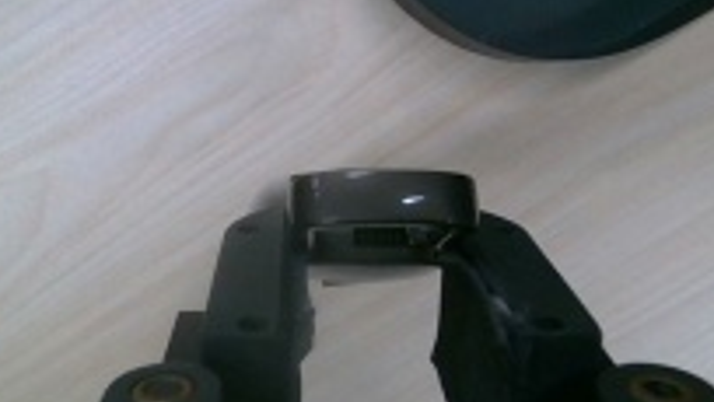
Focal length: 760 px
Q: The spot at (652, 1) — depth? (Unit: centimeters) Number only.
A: 29
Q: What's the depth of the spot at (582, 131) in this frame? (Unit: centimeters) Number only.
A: 29
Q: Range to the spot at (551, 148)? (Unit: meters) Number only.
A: 0.29
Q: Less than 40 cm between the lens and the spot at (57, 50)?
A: yes
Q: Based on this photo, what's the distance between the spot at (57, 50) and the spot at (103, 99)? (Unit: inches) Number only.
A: 1
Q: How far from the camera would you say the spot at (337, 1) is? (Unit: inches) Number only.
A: 11
